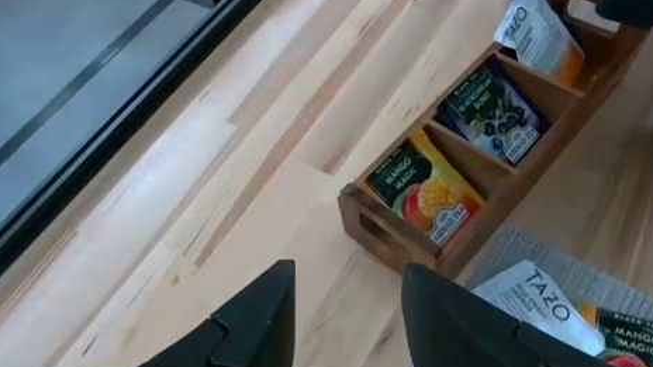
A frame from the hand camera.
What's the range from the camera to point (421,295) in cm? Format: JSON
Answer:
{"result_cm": 9.1}
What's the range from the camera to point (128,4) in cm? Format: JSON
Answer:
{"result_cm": 205.2}
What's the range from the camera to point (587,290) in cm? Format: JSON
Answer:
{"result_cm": 28.1}
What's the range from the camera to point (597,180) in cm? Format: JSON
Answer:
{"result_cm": 32.1}
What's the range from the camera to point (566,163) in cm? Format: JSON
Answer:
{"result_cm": 33.1}
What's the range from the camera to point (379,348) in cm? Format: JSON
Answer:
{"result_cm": 28.0}
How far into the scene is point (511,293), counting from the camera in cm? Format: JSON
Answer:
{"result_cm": 28.6}
